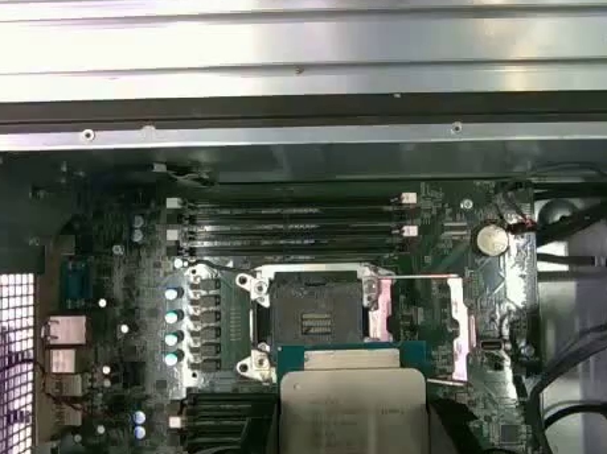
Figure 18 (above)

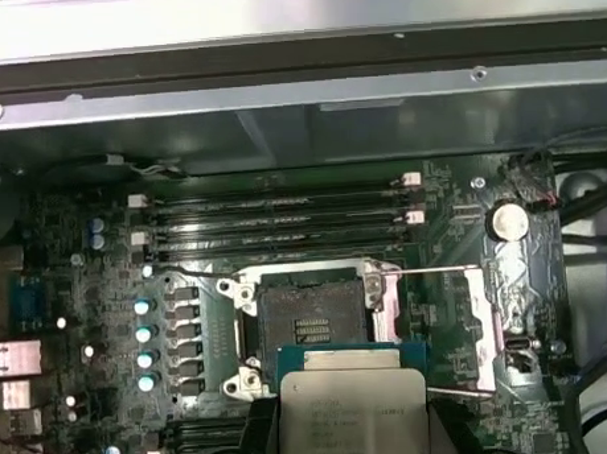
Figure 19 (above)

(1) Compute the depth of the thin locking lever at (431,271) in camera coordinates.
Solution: Roughly 29.0 cm.
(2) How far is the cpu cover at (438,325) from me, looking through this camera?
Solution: Roughly 28.9 cm.
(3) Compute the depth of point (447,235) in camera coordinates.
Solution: Roughly 29.2 cm.
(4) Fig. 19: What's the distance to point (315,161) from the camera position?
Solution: Roughly 28.8 cm.
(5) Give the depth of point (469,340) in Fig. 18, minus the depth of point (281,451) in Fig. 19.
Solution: 17.9 cm.
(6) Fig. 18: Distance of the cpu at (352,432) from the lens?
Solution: Roughly 15.3 cm.
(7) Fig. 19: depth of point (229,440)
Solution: Roughly 28.6 cm.
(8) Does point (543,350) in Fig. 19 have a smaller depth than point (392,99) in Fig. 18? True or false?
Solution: False.
